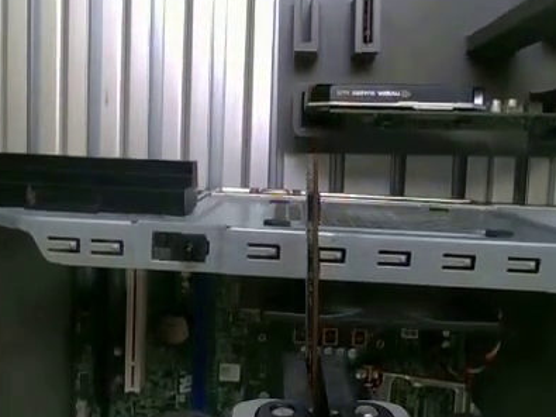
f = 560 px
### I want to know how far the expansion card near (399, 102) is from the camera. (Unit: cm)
27 centimeters.

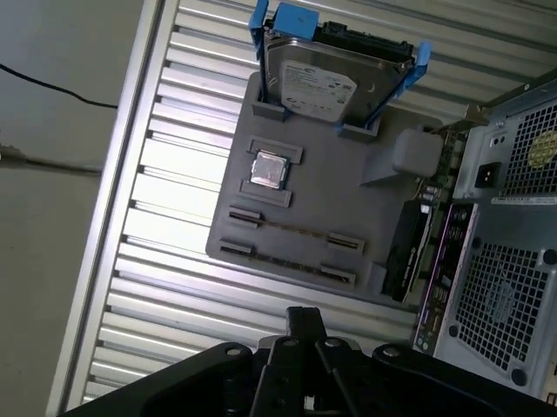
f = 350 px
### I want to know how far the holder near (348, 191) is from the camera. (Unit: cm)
37 centimeters.

